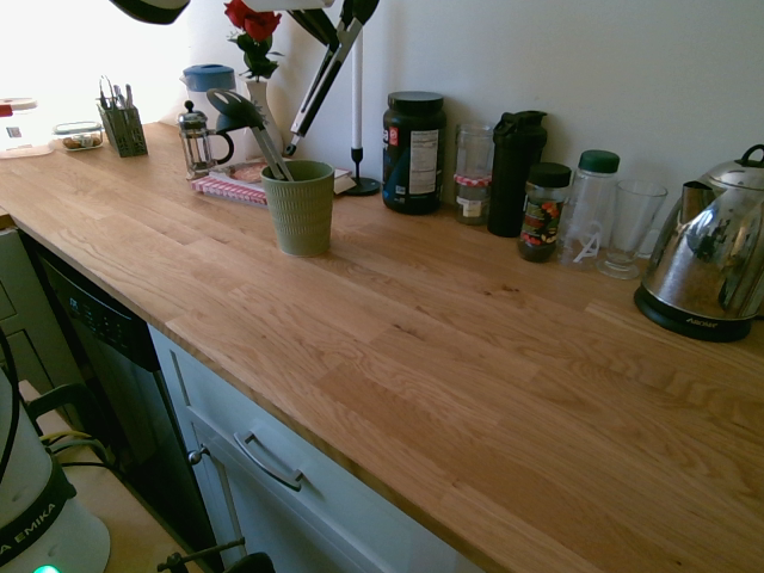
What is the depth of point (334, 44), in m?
0.75
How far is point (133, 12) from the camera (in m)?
0.54
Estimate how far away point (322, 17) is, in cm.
70.9
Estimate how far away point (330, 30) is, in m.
0.73
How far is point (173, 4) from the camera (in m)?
0.55
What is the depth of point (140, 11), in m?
0.53
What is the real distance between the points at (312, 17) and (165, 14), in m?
0.22
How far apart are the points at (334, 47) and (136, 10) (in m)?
0.31
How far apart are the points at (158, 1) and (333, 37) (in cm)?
28.4
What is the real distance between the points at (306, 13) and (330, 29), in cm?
5.1
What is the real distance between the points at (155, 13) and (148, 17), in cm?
0.9
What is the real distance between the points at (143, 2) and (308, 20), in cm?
25.1
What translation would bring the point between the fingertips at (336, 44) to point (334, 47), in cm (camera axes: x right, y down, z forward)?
-0.1, 0.8, -0.8
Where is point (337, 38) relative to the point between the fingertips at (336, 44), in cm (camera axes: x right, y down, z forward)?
0.3, -0.4, -1.1
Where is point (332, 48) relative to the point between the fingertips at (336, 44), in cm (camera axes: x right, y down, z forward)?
-0.5, 1.0, -0.7
